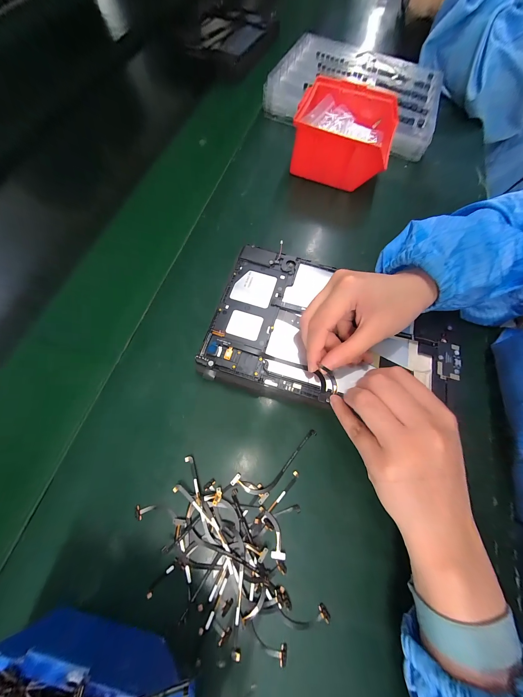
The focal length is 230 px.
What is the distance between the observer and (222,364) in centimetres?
21.8

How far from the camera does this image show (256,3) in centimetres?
89.1

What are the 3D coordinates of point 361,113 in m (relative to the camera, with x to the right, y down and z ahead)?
(0.151, -0.357, 0.351)

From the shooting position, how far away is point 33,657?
120 millimetres

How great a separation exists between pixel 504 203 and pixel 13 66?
96.6 centimetres

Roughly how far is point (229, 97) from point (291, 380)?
1.791 feet

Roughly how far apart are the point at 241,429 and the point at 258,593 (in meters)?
0.121

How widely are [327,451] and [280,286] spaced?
0.574 ft

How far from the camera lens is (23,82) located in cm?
53.5

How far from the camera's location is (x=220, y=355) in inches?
8.71

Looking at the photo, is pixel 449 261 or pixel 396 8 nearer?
pixel 449 261

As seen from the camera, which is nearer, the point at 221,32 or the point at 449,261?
the point at 449,261

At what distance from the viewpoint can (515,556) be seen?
0.195 m

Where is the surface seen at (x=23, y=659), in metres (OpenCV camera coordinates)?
(-0.124, 0.162, 0.120)

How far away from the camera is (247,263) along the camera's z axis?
26.2 cm

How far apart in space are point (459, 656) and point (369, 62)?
0.771 meters

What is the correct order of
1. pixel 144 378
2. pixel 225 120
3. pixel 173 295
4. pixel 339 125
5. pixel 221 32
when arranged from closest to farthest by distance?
pixel 144 378
pixel 173 295
pixel 339 125
pixel 225 120
pixel 221 32

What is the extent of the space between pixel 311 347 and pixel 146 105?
0.902 meters

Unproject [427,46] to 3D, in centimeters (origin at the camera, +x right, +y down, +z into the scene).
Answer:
(30.6, -55.6, 42.5)

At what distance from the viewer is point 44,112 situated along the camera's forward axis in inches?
23.54

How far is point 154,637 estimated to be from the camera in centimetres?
16.1

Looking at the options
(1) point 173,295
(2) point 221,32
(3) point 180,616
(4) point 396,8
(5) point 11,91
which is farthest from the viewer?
(4) point 396,8

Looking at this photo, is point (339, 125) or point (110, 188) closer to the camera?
point (339, 125)
